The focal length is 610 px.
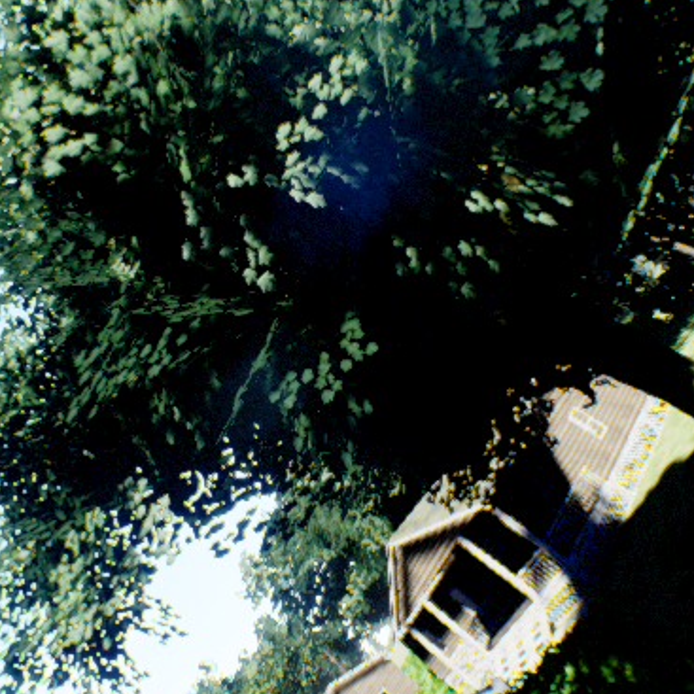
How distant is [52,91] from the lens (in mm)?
3988

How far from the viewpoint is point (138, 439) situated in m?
7.05

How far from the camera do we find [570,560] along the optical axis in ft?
73.9

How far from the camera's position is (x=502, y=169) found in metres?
4.91

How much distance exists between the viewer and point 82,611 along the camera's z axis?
20.9 feet

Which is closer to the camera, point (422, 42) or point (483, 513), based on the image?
point (422, 42)

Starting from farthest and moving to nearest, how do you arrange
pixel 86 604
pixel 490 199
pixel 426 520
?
pixel 426 520 → pixel 86 604 → pixel 490 199

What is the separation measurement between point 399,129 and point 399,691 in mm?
52284

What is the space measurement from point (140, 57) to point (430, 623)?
126ft

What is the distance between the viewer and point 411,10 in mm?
4395

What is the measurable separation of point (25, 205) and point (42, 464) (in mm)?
3448

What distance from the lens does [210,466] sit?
298 inches

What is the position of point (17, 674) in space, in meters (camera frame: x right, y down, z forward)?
(-3.50, 3.42, 6.44)

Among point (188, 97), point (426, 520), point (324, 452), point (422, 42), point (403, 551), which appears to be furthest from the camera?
point (324, 452)

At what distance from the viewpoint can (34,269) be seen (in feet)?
20.1

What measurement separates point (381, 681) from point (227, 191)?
170 feet

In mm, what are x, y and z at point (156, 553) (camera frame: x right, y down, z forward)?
(-2032, 2132, 6410)

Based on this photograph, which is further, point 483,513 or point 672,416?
point 483,513

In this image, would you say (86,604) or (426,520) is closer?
(86,604)

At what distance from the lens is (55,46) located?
3.78m

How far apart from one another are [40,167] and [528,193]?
4.34 metres

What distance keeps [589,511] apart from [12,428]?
23.7 meters

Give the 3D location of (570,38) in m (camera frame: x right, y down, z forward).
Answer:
(1.45, -2.03, 3.93)
